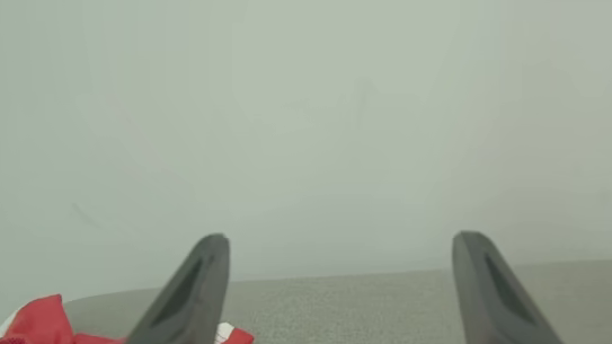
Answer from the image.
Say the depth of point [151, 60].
566 mm.
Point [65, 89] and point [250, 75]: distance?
191 mm.
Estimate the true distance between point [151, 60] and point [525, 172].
409 mm.
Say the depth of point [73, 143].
590 mm.
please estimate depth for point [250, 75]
566 mm.
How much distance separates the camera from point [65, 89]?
577 mm.
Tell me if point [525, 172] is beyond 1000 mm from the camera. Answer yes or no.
No.
